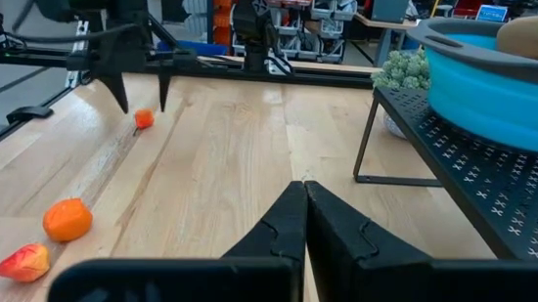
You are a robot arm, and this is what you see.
To line the gripper up with the blue bowl near (x=506, y=95), it should move 16.1 cm right and 0.6 cm up.
Measured along the approach axis, the fingertips are short of the blue bowl near (x=506, y=95) by 12.9 cm.
